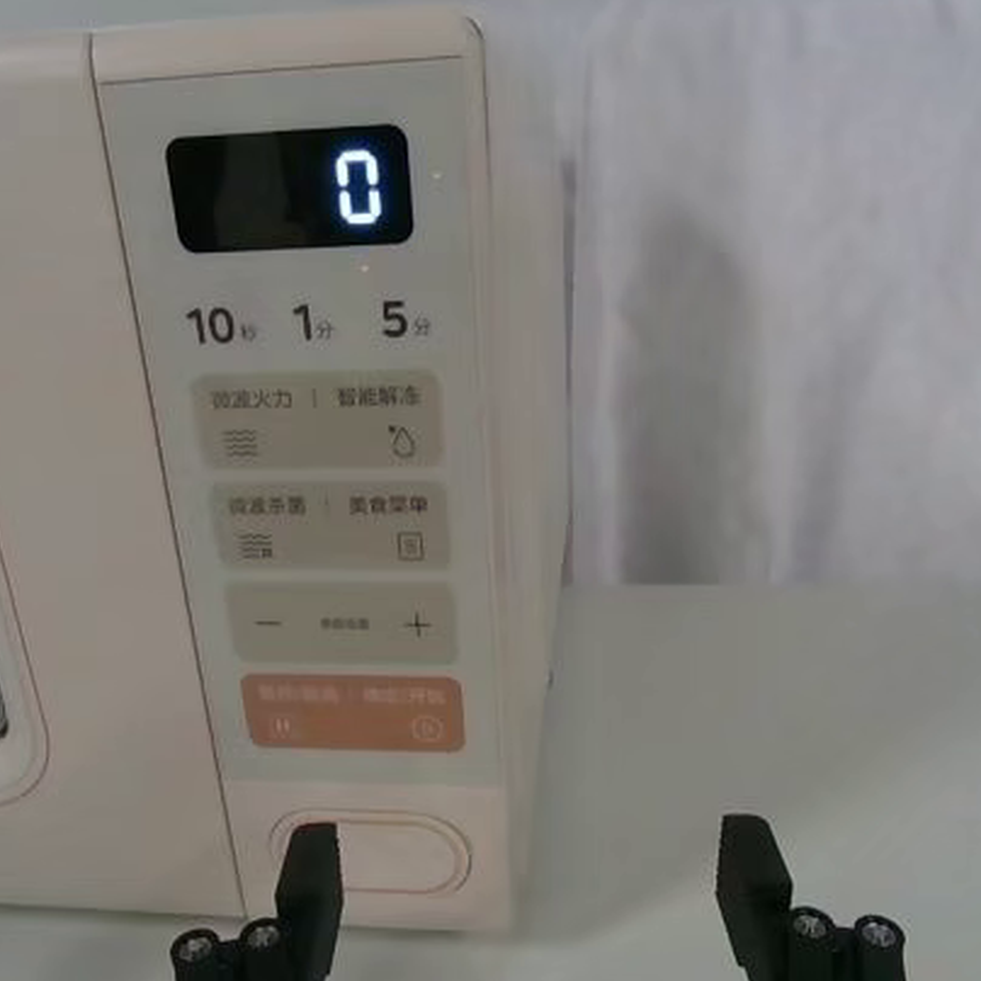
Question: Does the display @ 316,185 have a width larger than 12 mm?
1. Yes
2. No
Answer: 1

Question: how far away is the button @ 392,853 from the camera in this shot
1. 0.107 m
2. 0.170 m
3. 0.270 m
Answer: 3

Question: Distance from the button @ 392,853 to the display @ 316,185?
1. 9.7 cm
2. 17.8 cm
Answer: 2

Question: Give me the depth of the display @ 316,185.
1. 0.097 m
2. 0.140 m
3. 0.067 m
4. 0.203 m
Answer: 4

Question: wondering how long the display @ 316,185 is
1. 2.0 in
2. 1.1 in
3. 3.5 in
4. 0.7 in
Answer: 1

